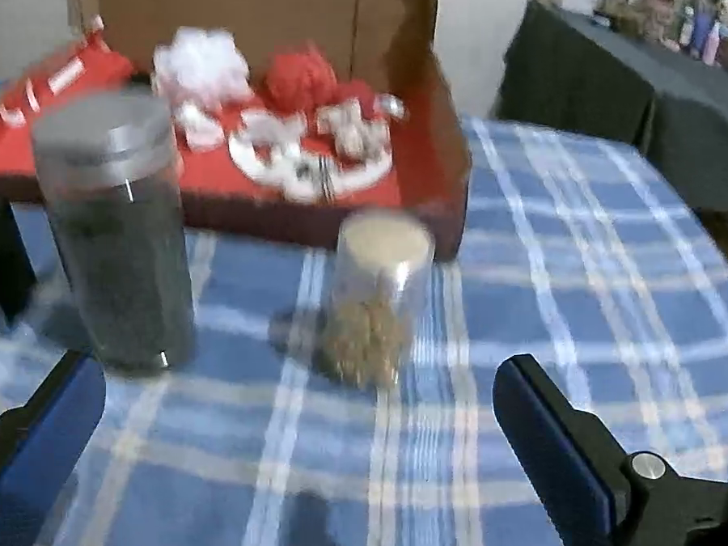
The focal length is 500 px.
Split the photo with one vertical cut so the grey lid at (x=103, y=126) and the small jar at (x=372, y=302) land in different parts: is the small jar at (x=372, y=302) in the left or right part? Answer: right
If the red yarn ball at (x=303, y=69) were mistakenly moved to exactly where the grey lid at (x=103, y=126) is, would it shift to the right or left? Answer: left
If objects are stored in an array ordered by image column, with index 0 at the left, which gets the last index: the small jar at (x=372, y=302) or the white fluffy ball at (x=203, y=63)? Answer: the small jar
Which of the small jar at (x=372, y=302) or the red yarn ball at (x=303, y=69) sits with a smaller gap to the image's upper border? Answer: the red yarn ball
